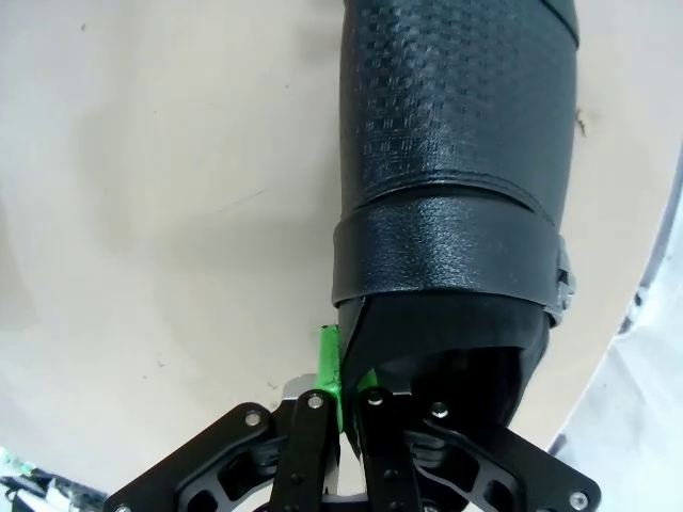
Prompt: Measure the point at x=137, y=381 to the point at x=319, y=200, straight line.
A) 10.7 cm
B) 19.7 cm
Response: B)

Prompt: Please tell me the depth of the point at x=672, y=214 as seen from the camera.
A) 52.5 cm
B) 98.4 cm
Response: B)

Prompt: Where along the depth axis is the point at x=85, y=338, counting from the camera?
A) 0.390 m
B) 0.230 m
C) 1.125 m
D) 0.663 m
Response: B)

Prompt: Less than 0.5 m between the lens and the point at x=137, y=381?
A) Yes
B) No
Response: A)

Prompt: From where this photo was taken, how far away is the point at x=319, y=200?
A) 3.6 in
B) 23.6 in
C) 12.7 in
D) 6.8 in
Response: D)

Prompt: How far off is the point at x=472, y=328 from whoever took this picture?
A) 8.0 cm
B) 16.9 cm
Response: A)

